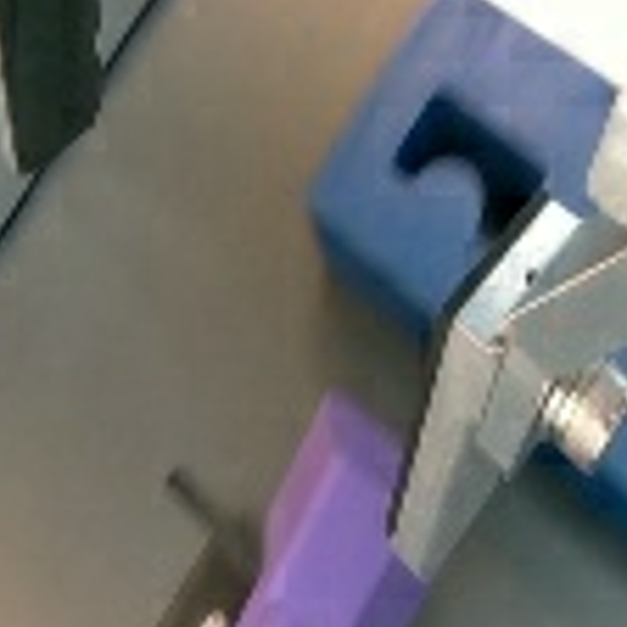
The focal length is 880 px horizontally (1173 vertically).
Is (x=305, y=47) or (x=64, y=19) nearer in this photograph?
(x=64, y=19)

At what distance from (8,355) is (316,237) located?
0.159m

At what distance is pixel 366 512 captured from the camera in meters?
0.252

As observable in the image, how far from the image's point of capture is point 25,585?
38.4 centimetres

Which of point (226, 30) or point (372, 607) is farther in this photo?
point (226, 30)

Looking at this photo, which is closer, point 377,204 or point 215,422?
point 377,204

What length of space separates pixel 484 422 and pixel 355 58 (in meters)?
0.318

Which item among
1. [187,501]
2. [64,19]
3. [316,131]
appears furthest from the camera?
[316,131]

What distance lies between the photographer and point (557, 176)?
34.2 centimetres

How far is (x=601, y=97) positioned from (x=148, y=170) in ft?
0.666

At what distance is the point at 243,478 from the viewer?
0.381m

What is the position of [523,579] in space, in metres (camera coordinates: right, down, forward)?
(0.082, 0.079, 0.351)

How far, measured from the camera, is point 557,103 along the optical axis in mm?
349

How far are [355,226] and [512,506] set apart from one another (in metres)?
0.105

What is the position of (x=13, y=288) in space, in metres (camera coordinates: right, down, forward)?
(-0.150, -0.010, 0.427)

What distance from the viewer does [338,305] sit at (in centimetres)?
39.6

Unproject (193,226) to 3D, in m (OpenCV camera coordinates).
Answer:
(-0.058, -0.031, 0.419)

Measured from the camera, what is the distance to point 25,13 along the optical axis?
0.144 meters

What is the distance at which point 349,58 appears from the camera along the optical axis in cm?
42.8

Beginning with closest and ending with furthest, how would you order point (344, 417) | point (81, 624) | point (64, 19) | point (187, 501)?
1. point (64, 19)
2. point (344, 417)
3. point (187, 501)
4. point (81, 624)

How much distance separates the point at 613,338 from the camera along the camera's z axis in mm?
111

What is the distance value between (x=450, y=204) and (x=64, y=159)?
0.204 meters

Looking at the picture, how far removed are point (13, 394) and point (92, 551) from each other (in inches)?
2.94
